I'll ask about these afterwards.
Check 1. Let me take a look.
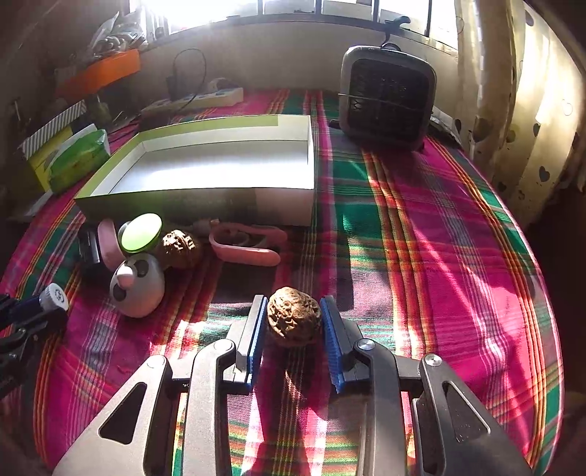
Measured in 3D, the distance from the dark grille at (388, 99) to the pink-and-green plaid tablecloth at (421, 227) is 15.8cm.
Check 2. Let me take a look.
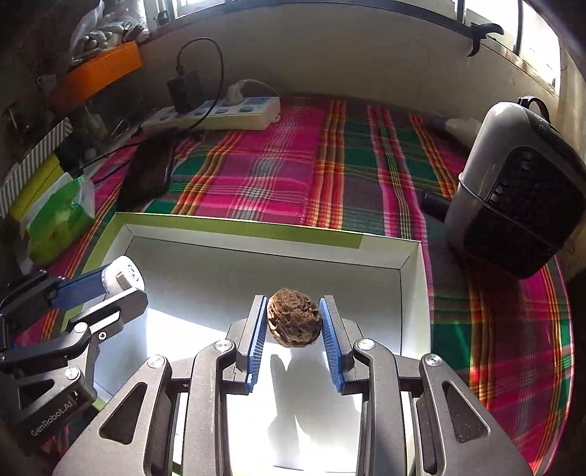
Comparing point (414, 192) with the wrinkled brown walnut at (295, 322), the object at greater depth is point (414, 192).
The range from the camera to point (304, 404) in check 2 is 10.6cm.
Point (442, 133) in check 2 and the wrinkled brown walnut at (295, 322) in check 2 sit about 35.9cm from each other.
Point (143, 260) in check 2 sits 16.5cm from the camera.
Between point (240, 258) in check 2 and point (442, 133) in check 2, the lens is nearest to point (240, 258) in check 2.
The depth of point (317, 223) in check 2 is 17.9cm.
